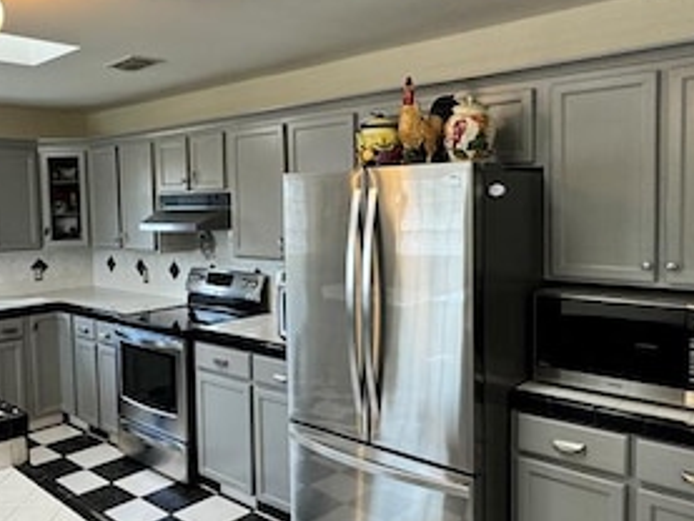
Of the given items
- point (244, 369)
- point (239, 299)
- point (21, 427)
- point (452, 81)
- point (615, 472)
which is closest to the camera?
point (21, 427)

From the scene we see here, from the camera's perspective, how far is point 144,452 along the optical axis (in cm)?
401

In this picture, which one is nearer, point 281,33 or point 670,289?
point 670,289

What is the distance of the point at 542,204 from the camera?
2.57 m

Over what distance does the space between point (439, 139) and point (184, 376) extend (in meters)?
1.98

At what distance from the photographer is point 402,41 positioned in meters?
3.29

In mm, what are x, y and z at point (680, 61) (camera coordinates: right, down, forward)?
(1109, -672, 2250)

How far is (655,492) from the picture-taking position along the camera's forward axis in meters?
2.14

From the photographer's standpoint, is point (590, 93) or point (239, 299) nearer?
point (590, 93)

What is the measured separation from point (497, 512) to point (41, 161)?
4.18 m

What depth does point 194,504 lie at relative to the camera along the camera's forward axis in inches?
137

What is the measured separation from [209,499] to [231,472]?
0.22 m

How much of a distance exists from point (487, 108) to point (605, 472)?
4.46 ft

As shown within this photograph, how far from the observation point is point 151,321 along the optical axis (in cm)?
391

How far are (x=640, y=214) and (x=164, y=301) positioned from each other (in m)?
3.31

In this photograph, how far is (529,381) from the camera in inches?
99.0

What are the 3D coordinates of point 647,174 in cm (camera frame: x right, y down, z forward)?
(104, -31, 235)

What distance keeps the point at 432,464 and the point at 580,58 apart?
61.0 inches

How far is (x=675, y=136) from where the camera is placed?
2282 mm

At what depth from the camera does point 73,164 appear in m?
5.03

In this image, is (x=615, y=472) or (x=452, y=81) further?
(x=452, y=81)

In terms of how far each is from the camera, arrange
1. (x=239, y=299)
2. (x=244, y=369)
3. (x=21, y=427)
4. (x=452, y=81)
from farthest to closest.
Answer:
1. (x=239, y=299)
2. (x=244, y=369)
3. (x=452, y=81)
4. (x=21, y=427)

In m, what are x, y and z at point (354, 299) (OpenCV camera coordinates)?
(0.02, 0.14, 2.52)
